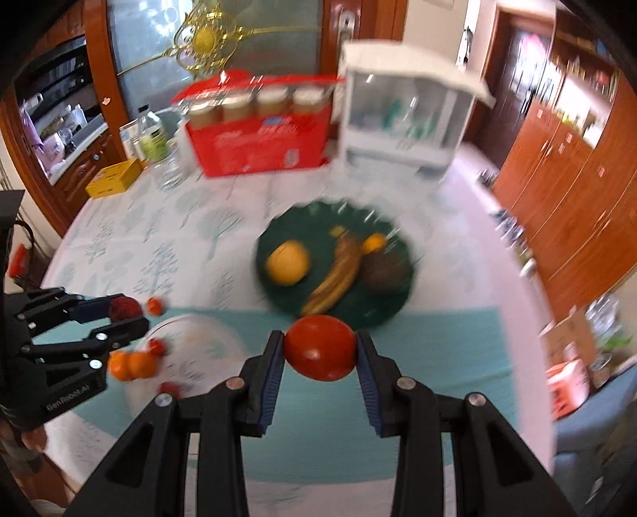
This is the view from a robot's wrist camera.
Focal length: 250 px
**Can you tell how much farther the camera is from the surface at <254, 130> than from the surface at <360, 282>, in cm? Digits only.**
7.0

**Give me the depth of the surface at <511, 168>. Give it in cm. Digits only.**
142.6

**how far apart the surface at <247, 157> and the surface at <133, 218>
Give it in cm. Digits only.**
29.6

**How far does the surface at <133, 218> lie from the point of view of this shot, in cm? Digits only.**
42.4

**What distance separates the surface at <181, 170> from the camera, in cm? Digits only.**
48.1

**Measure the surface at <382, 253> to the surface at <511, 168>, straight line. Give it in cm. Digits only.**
208.1

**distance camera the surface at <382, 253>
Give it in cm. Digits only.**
32.3

